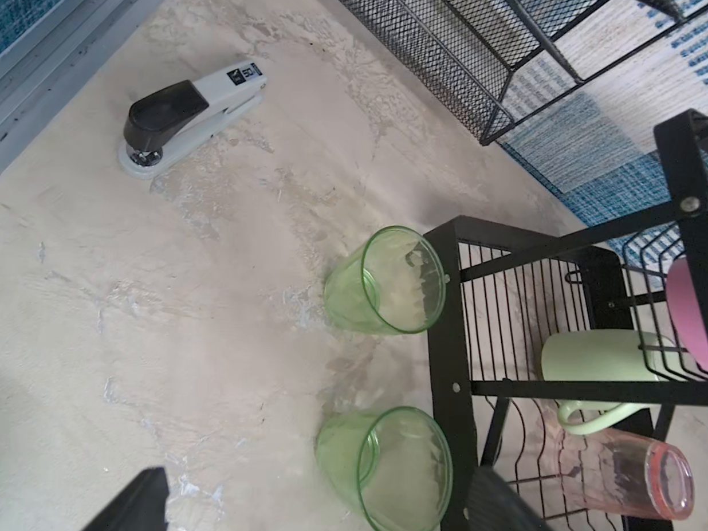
Q: Please give the horizontal and the vertical move that line up the jaws with the stapler at <187, 116>. Round it.
A: 4 inches left and 2 inches up
Q: What distance along the pointing axis separates the jaws from the stapler at <187, 116>? Round it.
A: 10 inches
